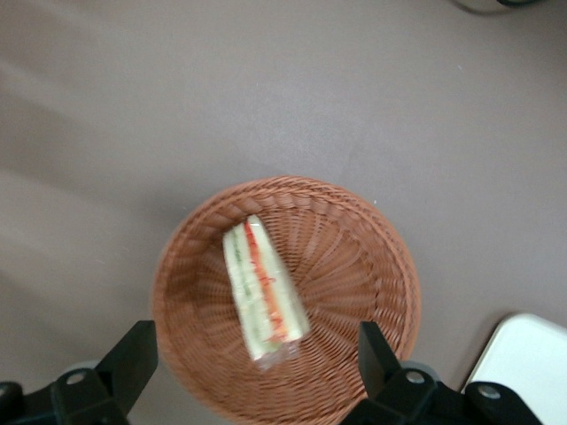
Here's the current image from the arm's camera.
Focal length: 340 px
How big is the sideways gap from the hand to the basket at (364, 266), and which way? [millimeters] A rough figure will do.
right: 107 millimetres
Guess how far the basket is from the lens. [millimeters] A rough figure will do.
410 millimetres
How much further along its pointing direction must the tool tip go to reach the level of the sandwich? [millimeters] A rough figure will do.
158 millimetres
Is the gripper lined up with the sandwich to within 20 millimetres?
no
